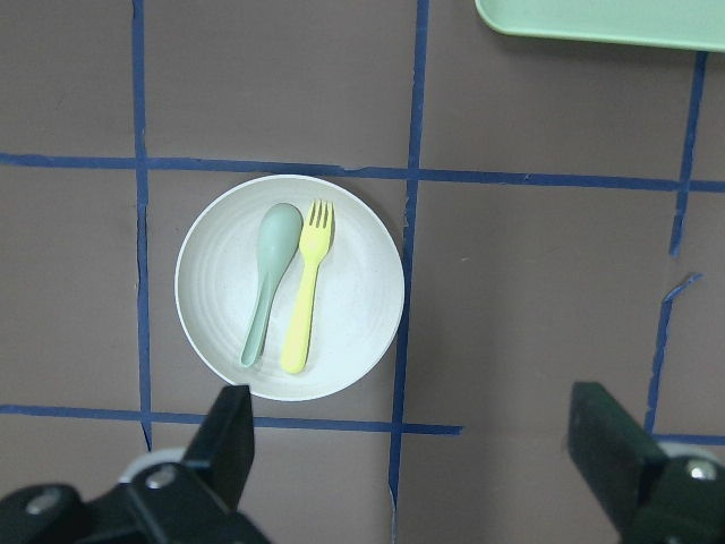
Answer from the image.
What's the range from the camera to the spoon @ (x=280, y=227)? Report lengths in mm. The camera is 457 mm from the spoon @ (x=280, y=227).
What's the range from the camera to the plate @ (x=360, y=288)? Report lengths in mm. The camera is 480 mm from the plate @ (x=360, y=288).
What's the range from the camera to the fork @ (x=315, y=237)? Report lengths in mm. The camera is 459 mm from the fork @ (x=315, y=237).
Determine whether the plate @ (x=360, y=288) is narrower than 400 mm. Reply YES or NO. YES
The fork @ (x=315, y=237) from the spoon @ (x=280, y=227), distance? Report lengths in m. Around 0.031 m.
